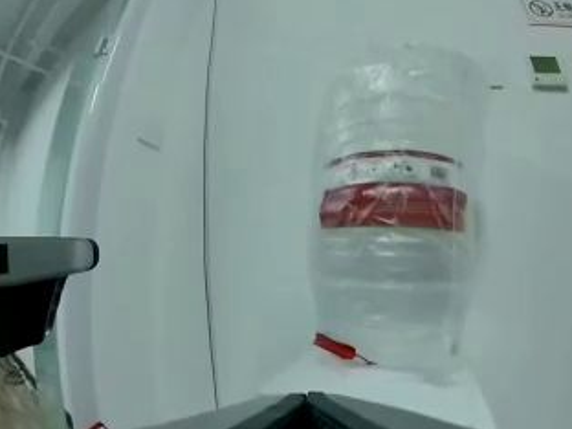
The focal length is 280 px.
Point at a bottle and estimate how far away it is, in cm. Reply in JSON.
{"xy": [393, 228], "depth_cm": 33.6}
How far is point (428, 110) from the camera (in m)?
0.344
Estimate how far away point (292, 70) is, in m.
0.720
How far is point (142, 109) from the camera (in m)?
0.815
